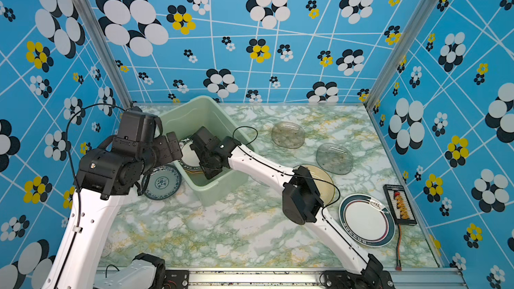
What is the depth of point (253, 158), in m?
0.667
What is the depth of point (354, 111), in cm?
119.8
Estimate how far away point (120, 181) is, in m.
0.403
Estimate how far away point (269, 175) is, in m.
0.630
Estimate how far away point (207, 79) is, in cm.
116.5
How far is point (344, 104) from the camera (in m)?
1.259
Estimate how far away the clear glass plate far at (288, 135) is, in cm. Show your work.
Endpoints: (271, 135), (305, 135)
True size ≈ 15.3 cm
Size in the image = 305 − 271 = 34 px
Focal length ≈ 250 px
Depth = focal length × true size / size in the image = 250 × 15.3 / 34 = 112.5 cm
